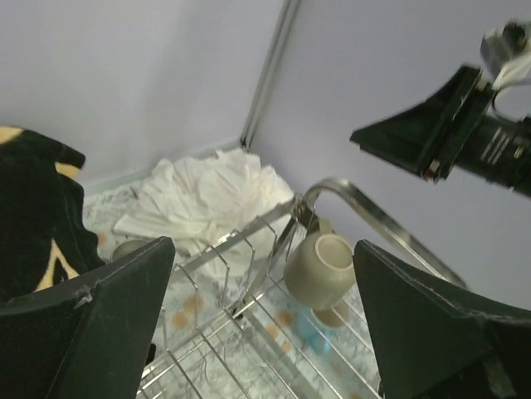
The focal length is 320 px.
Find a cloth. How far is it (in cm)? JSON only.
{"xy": [194, 201], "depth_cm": 70.1}
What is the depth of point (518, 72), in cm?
29.8
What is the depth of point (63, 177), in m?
0.516
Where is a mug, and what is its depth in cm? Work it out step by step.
Pixel: (319, 276)
Endpoints: (296, 300), (346, 241)
Apparent span = sqrt((346 - 296)^2 + (300 - 241)^2) = 77 px
Real span: about 7.4 cm
Distance = focal length * real span / apparent span = 320 * 7.4 / 77 = 30.8 cm
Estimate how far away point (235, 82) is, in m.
0.817
